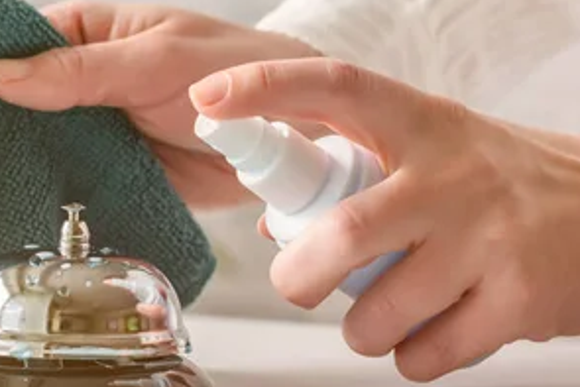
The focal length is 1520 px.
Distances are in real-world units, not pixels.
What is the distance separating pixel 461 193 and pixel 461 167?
0.01 m

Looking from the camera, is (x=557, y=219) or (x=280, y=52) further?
(x=280, y=52)

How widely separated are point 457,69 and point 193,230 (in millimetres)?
331

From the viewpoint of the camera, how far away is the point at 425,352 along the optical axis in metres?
0.69

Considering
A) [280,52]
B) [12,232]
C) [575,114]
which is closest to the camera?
[12,232]

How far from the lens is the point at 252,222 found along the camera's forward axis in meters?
1.13

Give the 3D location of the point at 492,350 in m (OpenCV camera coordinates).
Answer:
(0.09, 0.07, 0.69)

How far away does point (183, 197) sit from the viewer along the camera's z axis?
89cm

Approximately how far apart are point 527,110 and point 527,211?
33.5 inches

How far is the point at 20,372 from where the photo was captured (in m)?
0.61

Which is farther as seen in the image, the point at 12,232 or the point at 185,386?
the point at 12,232

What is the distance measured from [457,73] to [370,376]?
1.18 ft

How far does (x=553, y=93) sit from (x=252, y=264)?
1.62ft

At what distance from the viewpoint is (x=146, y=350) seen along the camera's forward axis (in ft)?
2.01

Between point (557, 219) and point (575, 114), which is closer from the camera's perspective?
point (557, 219)

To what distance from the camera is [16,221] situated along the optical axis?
74 cm

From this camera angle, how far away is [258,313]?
4.48 feet

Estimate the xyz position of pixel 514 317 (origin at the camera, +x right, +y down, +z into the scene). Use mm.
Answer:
(99, 55, 678)

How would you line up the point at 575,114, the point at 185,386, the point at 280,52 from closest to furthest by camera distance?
the point at 185,386, the point at 280,52, the point at 575,114

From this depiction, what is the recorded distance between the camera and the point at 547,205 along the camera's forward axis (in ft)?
2.27

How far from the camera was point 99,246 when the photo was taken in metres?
0.78

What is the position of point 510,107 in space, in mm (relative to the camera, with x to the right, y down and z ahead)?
(219, -86, 1517)

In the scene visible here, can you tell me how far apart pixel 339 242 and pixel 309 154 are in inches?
1.5
